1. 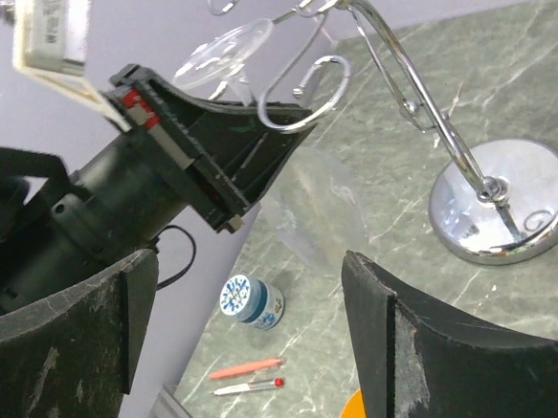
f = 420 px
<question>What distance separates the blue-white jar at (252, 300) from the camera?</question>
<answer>0.557 m</answer>
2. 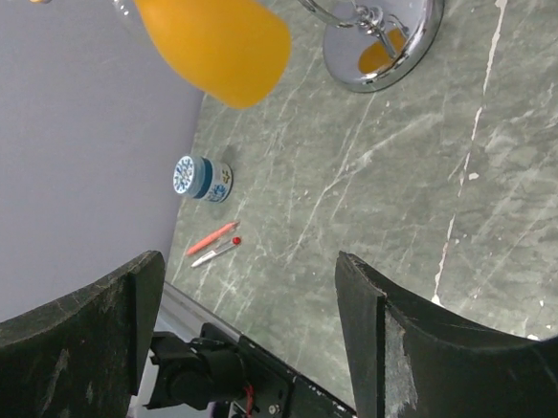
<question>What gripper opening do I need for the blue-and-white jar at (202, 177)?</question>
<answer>0.062 m</answer>
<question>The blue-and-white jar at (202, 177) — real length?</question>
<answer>0.092 m</answer>
